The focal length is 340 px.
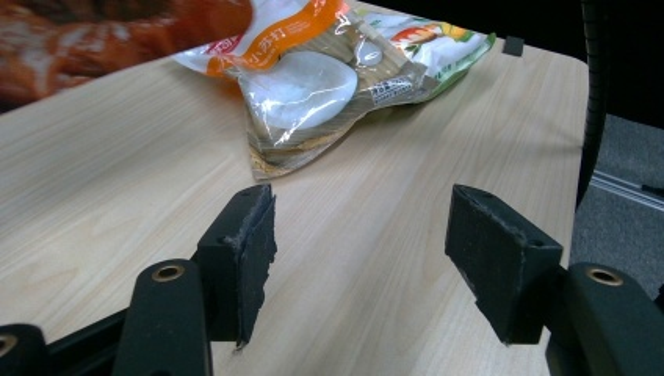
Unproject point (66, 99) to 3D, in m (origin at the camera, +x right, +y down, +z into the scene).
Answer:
(-0.228, -0.076, 0.289)

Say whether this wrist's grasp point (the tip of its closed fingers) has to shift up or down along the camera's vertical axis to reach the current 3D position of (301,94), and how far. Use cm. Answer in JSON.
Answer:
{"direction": "up", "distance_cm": 7.6}

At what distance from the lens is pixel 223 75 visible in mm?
277

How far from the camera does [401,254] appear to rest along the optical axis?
20.1cm

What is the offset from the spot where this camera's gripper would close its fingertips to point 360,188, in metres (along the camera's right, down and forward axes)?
(0.010, -0.007, 0.121)

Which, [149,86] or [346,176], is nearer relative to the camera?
[346,176]

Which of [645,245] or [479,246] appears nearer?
[479,246]

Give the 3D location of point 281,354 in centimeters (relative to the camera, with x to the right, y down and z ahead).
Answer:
(-2.4, 7.9, 16.1)

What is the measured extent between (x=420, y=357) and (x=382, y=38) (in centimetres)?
24.1

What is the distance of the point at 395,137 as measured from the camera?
27.3cm

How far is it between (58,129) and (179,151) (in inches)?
4.03

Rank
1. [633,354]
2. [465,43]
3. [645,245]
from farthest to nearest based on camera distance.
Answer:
[645,245] → [465,43] → [633,354]

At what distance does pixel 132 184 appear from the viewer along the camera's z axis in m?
0.228

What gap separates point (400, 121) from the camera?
0.288 m

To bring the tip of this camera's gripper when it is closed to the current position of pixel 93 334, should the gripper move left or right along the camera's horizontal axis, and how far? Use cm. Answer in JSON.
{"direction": "left", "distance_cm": 5.2}

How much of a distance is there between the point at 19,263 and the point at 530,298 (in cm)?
24.3

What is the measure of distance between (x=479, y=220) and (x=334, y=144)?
0.186 metres

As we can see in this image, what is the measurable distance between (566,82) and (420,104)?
16.8 centimetres

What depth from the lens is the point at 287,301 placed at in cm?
17.8

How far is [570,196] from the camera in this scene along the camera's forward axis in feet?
0.780

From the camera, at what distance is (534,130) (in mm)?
288

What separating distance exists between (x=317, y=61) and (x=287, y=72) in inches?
1.01

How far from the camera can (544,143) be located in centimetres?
27.7

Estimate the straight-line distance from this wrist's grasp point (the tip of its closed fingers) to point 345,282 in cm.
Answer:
8.6

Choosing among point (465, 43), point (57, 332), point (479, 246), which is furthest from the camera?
point (465, 43)

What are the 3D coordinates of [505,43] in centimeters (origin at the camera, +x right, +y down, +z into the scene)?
(20.3, -17.1, 39.7)

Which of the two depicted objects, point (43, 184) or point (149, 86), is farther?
point (149, 86)
